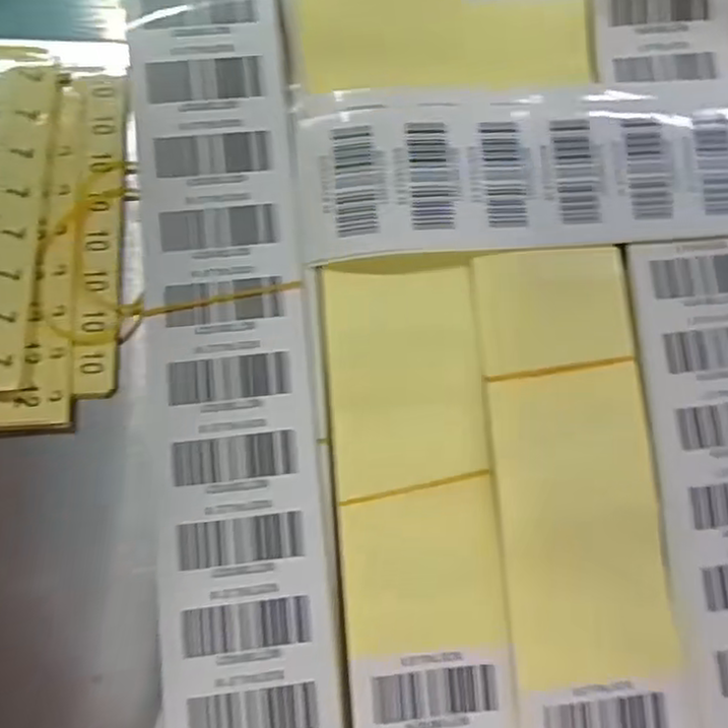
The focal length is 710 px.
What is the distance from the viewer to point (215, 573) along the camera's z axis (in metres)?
0.23

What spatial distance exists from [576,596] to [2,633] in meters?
0.28

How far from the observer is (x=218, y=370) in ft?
0.79

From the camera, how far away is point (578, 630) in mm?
223

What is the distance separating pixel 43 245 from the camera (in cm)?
25.3

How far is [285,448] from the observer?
0.24m

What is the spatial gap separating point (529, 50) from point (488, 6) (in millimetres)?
21

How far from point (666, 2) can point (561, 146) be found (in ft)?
0.22

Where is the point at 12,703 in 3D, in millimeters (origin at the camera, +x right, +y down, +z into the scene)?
(-167, 163, 380)

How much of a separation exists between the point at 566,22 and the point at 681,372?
0.430 feet

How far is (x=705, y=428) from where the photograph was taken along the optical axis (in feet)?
0.74

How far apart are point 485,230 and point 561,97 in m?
0.06

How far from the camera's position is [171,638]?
0.23 metres

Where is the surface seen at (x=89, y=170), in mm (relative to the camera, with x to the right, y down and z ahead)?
(-94, -68, 259)

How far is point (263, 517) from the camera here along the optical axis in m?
0.23

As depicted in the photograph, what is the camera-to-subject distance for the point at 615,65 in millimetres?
246

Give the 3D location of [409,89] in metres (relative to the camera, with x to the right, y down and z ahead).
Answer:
(0.017, -0.096, 0.245)

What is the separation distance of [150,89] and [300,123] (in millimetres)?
51
